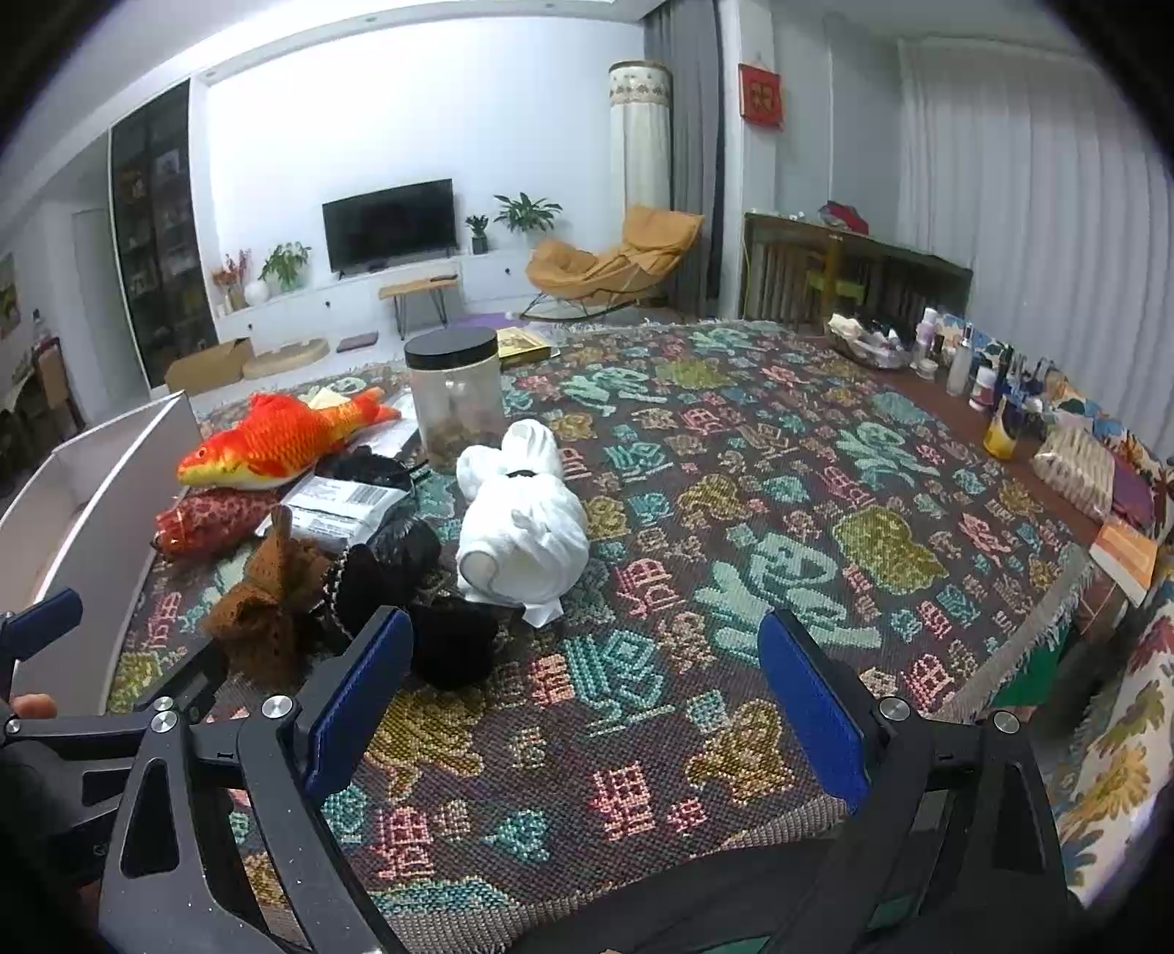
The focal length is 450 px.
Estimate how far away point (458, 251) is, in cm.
269.9
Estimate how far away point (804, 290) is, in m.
2.089
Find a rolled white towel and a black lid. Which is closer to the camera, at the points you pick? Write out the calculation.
Rolled white towel: at (525, 514), depth ~ 26.3 cm
Black lid: at (451, 350), depth ~ 36.1 cm
Compare the depths: 26.3 < 36.1
Closer: rolled white towel
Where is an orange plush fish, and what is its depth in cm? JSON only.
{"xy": [282, 439], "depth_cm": 36.2}
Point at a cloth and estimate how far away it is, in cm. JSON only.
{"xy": [771, 529], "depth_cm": 34.1}
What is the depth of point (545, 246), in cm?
222.7
